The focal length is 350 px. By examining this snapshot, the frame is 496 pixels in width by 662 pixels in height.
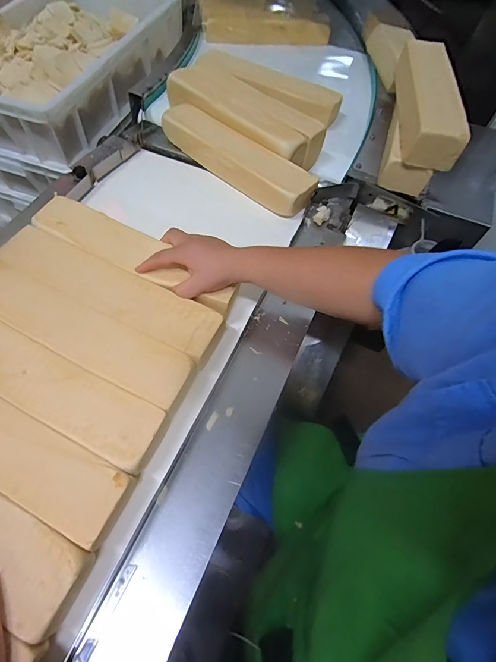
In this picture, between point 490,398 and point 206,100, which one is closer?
point 490,398

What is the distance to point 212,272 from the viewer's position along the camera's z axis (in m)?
0.475

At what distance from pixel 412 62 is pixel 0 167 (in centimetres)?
93.1

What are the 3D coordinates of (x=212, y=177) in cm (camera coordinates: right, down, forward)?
(-7.5, -31.2, 70.4)

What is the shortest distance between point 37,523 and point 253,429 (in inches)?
10.02

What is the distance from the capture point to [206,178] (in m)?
0.708

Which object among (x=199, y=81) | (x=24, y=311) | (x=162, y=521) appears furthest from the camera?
(x=199, y=81)

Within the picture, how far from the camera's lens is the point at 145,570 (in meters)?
0.367

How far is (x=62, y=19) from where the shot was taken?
905mm

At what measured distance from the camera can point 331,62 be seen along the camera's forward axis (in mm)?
1054

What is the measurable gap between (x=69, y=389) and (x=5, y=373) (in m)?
0.085

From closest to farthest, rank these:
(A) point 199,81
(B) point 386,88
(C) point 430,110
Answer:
(C) point 430,110 → (A) point 199,81 → (B) point 386,88

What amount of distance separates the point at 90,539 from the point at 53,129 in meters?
0.756

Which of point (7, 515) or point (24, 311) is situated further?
point (24, 311)

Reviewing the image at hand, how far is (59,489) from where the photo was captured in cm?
35.4

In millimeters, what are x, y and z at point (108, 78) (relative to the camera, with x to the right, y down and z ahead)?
(-332, -595, 785)

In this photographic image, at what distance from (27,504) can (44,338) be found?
19.2 centimetres

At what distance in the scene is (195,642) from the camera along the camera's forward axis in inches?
33.87

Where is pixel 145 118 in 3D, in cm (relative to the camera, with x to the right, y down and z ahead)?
(-24.4, -50.2, 79.7)

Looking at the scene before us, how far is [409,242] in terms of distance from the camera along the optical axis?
710 millimetres

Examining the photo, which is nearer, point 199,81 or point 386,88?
point 199,81

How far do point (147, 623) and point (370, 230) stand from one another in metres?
0.636

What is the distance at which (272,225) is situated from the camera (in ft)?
2.177
